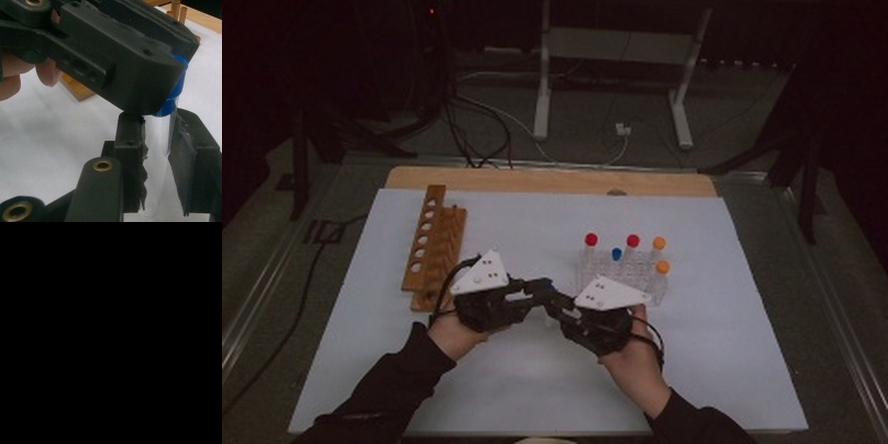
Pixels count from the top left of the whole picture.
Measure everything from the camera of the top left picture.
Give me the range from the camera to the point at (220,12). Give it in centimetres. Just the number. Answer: 136.9
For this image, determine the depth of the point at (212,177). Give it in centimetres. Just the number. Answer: 7.3
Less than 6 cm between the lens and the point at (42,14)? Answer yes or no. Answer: No
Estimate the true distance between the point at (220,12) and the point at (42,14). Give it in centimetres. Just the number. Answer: 153.4
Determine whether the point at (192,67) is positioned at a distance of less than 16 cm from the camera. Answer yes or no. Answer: No
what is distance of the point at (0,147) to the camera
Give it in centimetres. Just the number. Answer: 27.2
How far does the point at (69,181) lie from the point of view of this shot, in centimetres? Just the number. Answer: 23.5
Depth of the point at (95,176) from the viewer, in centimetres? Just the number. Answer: 6.5
